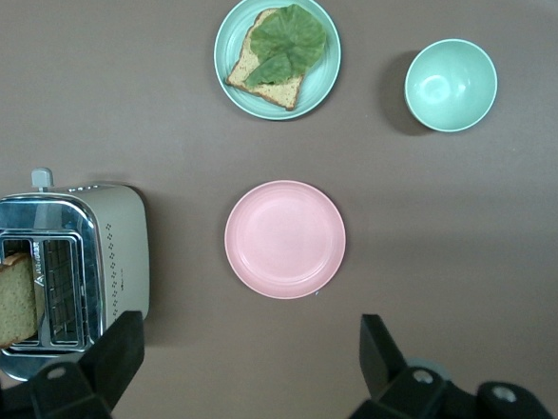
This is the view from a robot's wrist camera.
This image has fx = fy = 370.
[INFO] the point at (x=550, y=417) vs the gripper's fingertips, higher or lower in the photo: lower
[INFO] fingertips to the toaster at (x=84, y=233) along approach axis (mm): 291
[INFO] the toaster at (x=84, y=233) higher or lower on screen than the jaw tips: higher
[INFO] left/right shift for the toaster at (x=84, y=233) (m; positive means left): 0.228
